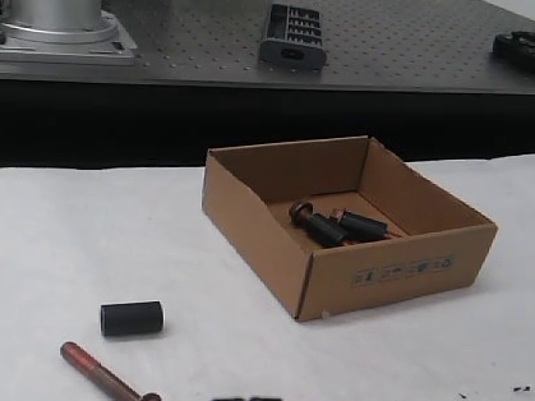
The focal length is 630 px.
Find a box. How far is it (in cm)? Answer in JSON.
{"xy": [295, 169], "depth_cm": 50.1}
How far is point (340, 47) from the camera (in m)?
0.730
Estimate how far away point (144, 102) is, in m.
0.552
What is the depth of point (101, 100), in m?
0.538
